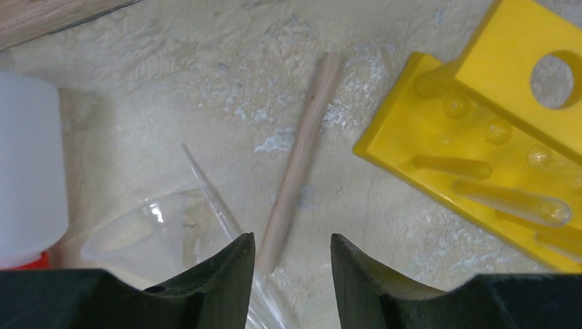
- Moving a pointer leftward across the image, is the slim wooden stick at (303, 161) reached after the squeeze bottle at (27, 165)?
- no
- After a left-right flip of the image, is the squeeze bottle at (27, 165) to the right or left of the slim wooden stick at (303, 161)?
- right
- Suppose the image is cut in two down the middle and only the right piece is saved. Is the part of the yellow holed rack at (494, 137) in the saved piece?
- yes
